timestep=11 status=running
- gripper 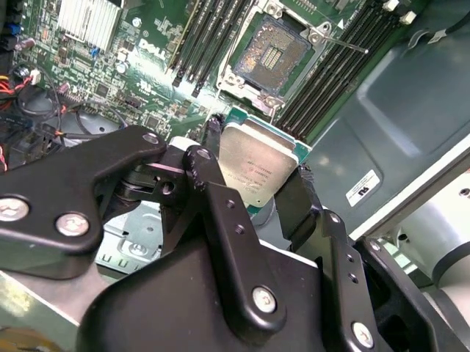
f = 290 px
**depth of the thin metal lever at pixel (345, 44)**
Depth: 0.264 m.

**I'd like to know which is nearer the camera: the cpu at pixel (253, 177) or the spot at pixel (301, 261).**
The closer one is the spot at pixel (301, 261).

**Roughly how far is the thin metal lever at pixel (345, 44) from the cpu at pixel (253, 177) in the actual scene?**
My estimate is 0.188 m.

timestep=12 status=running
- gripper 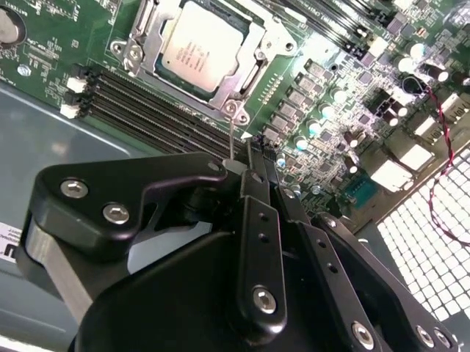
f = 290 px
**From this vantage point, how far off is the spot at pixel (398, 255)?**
Close to 0.180 m.

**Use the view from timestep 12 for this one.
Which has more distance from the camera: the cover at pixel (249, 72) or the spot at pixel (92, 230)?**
Looks like the cover at pixel (249, 72).

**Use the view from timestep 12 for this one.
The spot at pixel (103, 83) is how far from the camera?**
It's 0.196 m away.

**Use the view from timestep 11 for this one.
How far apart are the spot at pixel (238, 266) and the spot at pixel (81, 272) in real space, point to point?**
My estimate is 0.034 m.

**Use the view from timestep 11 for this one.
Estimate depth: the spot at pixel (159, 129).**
Somewhere near 0.322 m.

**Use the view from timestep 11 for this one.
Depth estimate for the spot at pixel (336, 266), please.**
Maybe 0.089 m.

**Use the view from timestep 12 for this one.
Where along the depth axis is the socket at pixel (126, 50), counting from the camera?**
It's about 0.182 m away.

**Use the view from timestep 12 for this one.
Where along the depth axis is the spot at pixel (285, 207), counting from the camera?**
It's about 0.113 m away.

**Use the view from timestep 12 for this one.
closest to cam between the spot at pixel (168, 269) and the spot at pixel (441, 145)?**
The spot at pixel (168, 269).

